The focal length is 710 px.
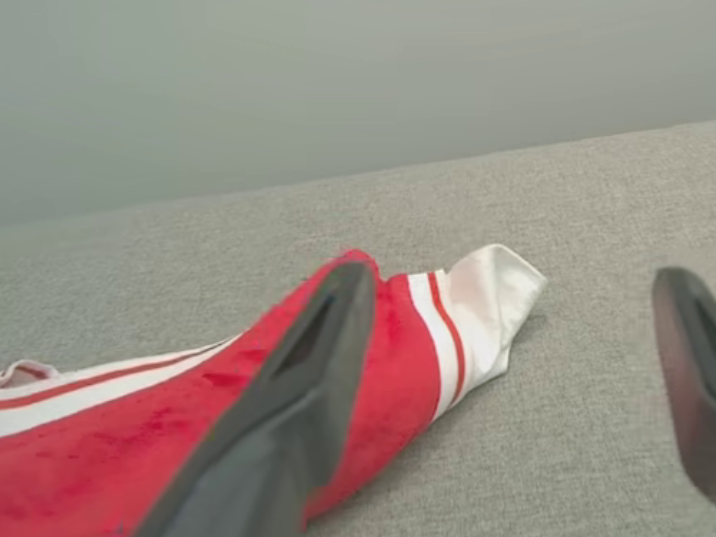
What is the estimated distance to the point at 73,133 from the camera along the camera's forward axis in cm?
70.9

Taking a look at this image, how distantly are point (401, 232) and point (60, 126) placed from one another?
1.483 ft

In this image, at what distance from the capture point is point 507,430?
0.871ft

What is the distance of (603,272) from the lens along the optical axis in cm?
32.3

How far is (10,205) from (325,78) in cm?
35.7

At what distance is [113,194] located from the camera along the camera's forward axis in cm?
74.7

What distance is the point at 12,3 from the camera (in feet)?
2.077

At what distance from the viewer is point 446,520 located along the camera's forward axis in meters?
0.244

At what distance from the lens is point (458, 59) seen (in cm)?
61.5

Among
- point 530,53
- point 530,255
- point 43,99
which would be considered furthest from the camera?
point 43,99

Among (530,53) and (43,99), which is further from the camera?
(43,99)

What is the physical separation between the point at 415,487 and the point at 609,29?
47.7 cm

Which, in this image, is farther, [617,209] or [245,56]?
[245,56]

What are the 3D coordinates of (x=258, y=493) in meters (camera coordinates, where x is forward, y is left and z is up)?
(0.075, 0.010, -0.022)

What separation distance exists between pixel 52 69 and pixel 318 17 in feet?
0.807

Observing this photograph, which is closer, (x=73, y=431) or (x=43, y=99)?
(x=73, y=431)

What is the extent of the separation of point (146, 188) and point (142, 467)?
1.751ft

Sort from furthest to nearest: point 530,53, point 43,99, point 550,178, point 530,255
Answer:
point 43,99
point 530,53
point 550,178
point 530,255

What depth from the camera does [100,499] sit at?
23.7cm

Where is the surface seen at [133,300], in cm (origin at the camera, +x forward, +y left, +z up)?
(38.6, 11.2, -1.6)

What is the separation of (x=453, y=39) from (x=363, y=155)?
5.75 inches

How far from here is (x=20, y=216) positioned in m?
0.776

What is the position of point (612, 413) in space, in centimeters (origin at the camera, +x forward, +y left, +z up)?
(26.0, -9.7, -5.6)
